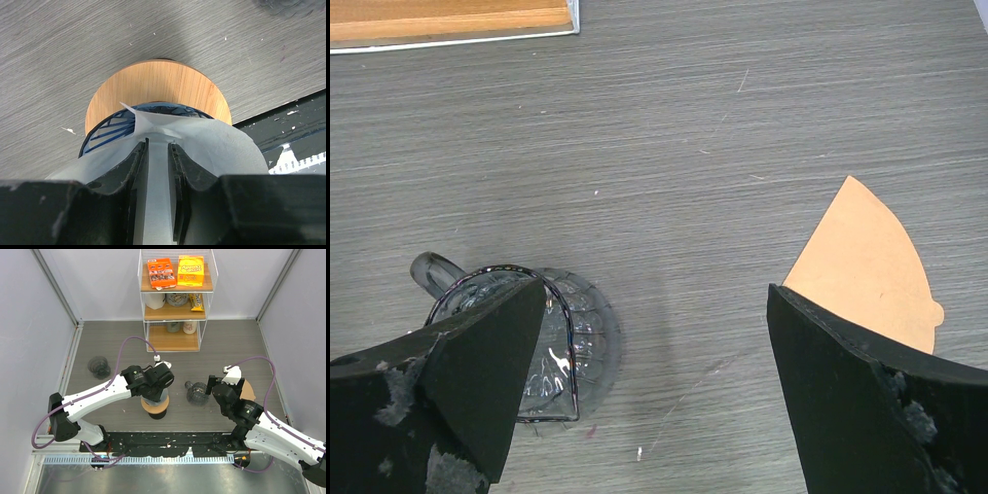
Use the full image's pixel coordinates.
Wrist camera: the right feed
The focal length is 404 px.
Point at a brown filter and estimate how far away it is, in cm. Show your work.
Position in the image: (870, 268)
Endpoints: (816, 229), (939, 304)
Size in the image = sqrt((939 - 816)^2 + (304 - 229)^2) = 144 px
Real size ≈ 10.4 cm
Distance = focal length * real size / size in the image = 404 * 10.4 / 144 = 29.2 cm
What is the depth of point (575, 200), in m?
0.322
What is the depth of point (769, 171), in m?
0.330
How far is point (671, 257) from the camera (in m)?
0.307
